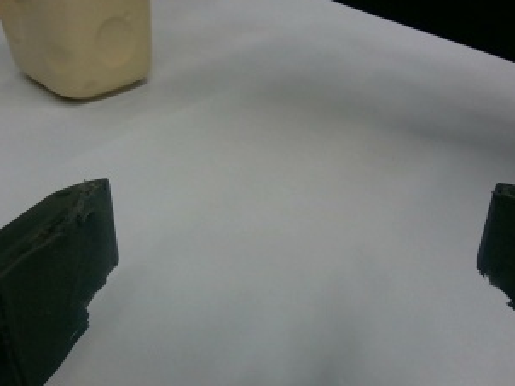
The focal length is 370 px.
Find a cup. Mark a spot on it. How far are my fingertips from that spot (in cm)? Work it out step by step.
Where the fingertips would meet: pixel (294, 206), depth ≈ 11.4 cm
Cup: pixel (75, 31), depth ≈ 23.1 cm
Ahead = object depth - fingertip depth = 23.1 - 11.4 = 11.7 cm
Right of the fingertips ≈ -12.7 cm
Down from the fingertips ≈ -10.2 cm
Straight-line distance = √(ahead² + right² + down²) = √(11.7² + (-12.7)² + (-10.2)²) = 20.1 cm
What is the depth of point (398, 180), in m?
0.26
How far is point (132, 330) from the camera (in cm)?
15.0
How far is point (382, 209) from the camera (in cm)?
23.1
